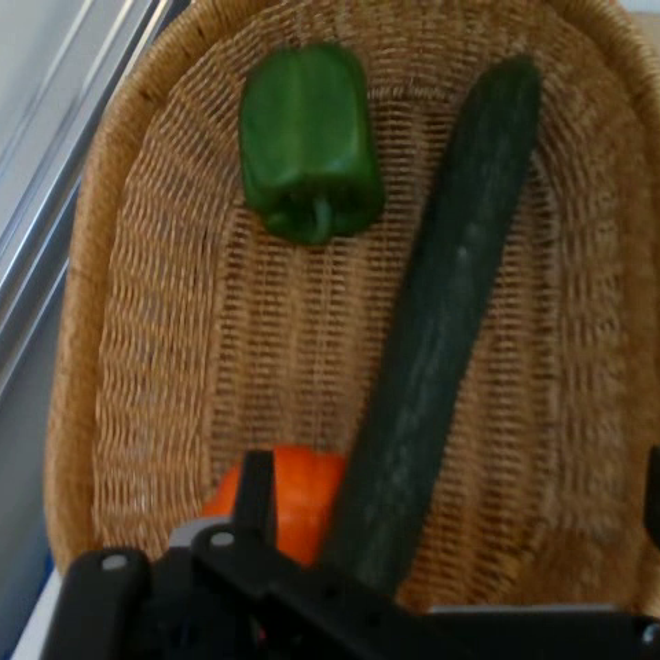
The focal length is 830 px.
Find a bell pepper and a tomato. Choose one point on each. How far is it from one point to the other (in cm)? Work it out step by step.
Bell pepper: pixel (308, 140), depth ≈ 37.3 cm
Tomato: pixel (299, 495), depth ≈ 34.1 cm
Offset in the image plane ≈ 15.3 cm
Depth offset = 37.3 − 34.1 = 3.2 cm
Distance = √(offset in the image plane² + depth offset²) = √(15.3² + 3.2²) = 15.6 cm
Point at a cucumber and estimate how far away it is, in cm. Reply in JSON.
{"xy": [446, 316], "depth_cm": 34.6}
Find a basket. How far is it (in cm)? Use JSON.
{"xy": [150, 358], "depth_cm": 41.5}
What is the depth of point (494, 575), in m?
0.37
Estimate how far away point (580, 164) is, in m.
0.39
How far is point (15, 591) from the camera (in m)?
0.46
